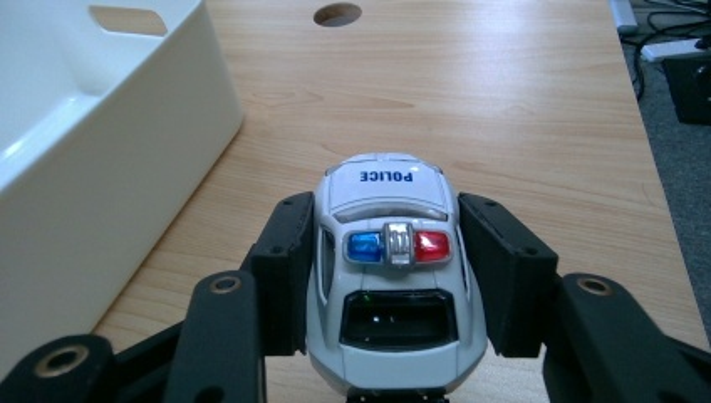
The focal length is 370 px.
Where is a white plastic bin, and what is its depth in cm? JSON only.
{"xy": [121, 111], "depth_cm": 16.5}
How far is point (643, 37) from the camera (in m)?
1.34
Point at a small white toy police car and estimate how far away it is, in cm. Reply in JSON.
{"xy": [396, 328], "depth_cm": 7.2}
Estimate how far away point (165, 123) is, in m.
0.20
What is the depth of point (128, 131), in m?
0.17
